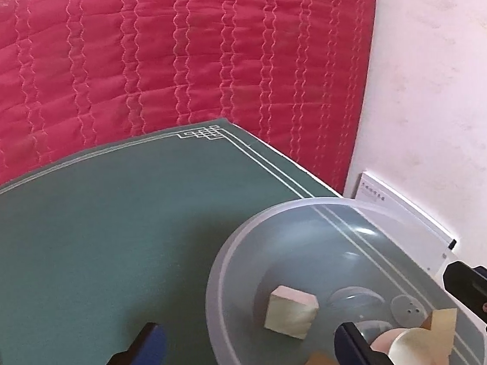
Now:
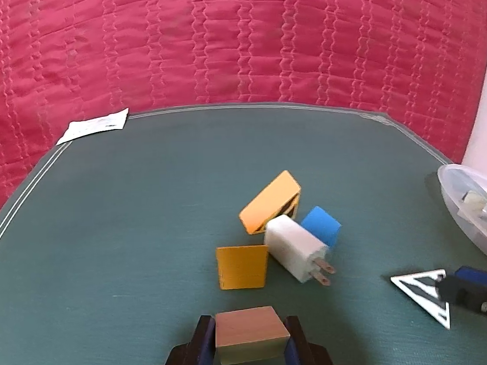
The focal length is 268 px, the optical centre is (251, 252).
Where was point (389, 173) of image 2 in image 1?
[152, 264]
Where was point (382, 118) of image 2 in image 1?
[212, 129]
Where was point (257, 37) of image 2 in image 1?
[41, 79]
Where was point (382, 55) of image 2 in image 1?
[211, 44]
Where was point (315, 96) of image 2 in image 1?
[127, 126]
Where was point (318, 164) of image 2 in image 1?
[47, 286]
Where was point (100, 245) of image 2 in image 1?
out of view
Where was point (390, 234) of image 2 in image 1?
out of view
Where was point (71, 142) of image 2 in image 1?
out of view
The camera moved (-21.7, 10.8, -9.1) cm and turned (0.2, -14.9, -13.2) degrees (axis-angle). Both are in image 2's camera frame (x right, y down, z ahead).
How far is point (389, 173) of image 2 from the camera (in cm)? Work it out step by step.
In image 1: (152, 264)
Lens distortion: too large to triangulate
Depth ≈ 32.5 cm
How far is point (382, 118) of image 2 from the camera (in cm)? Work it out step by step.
In image 1: (212, 129)
Lens distortion: too large to triangulate
Depth ≈ 54.9 cm
